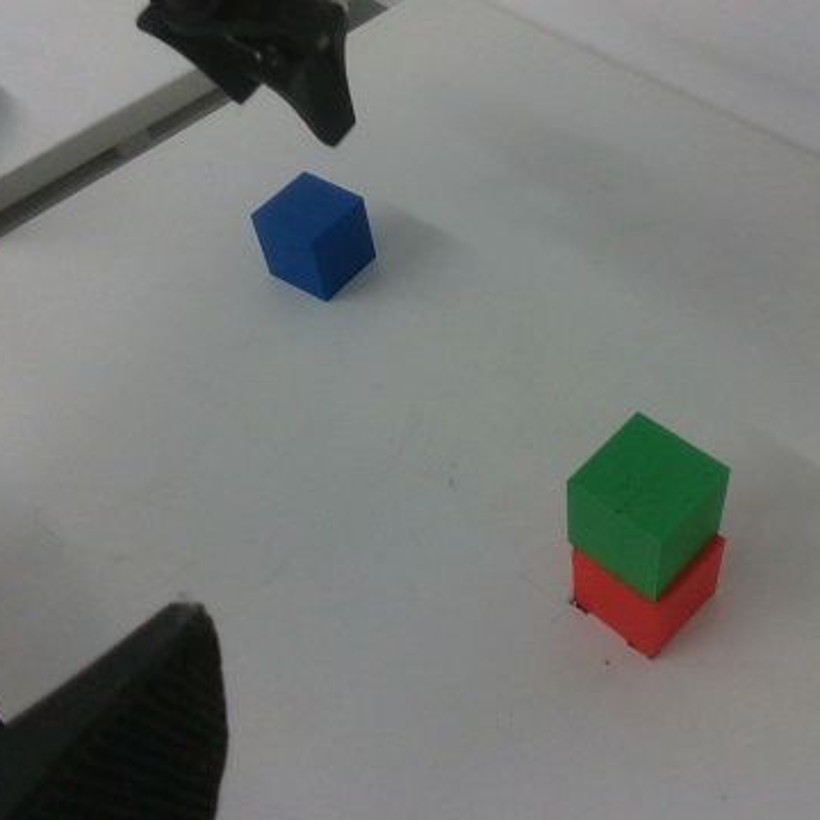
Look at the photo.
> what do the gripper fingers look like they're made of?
Black plastic, by the look of it
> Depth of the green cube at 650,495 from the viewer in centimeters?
41.9
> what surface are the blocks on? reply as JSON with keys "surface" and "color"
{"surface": "flat tabletop", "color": "white"}
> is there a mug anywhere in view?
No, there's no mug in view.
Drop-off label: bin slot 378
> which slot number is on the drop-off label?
Slot 378
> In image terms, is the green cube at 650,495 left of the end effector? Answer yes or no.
No
